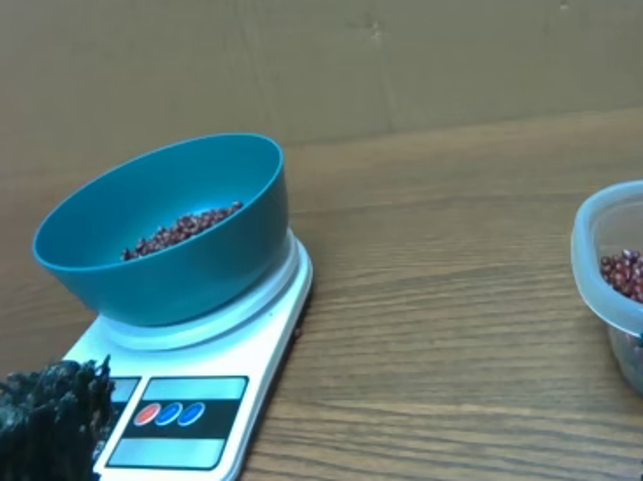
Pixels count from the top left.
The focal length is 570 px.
Find the distance between the scale seen at [194, 369] and the camera.
(A) 74.7 cm (B) 34.1 cm (C) 23.1 cm (D) 50.5 cm
(B) 34.1 cm
How much farther forward along the approach axis is the bowl seen at [209, 171] than the fingertips?
(A) 62.4 cm (B) 33.9 cm
(B) 33.9 cm
What side-to-side motion aligns the claw with the scale seen at [194, 369]?
(A) left 11.7 cm (B) right 11.7 cm
(A) left 11.7 cm
Left of the end effector or right of it, where's the bowl seen at [209, 171]?
(A) left (B) right
(A) left
